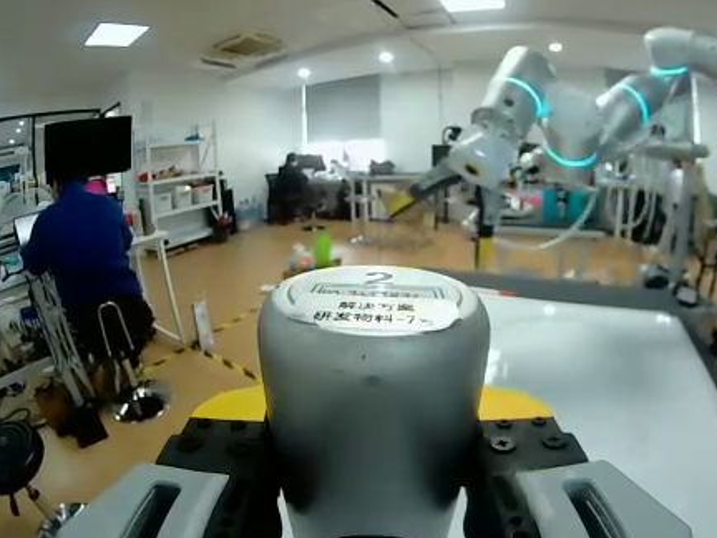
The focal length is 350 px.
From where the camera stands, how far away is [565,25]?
260.3cm

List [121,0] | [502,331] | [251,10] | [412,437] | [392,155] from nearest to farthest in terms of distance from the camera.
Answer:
[412,437], [502,331], [121,0], [251,10], [392,155]

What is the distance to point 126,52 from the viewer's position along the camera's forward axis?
2.829 meters

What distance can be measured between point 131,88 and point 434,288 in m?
5.173

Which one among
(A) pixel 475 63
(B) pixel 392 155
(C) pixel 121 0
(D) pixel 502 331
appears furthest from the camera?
(B) pixel 392 155

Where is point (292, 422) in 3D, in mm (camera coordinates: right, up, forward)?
(-15, -34, 73)

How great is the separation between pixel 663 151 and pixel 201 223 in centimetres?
519.3

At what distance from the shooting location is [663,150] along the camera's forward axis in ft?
4.281

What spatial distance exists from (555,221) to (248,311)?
2145 mm

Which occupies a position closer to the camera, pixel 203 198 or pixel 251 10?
pixel 251 10

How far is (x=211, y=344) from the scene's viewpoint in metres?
2.030

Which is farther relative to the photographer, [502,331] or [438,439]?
[502,331]

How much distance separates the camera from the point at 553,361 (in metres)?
0.474

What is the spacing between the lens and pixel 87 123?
58.10 inches

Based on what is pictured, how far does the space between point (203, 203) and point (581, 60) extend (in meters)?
5.717

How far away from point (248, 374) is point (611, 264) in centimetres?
328.3

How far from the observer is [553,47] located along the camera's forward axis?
127.72 inches

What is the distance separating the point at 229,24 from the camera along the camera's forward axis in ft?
9.271

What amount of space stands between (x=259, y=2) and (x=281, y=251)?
276.3 cm

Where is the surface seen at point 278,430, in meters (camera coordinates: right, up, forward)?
(-0.020, -0.040, 0.078)

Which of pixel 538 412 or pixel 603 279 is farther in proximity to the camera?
pixel 603 279

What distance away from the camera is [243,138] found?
507.2 centimetres

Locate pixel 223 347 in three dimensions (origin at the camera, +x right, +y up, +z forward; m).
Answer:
(-0.848, -0.506, 2.062)
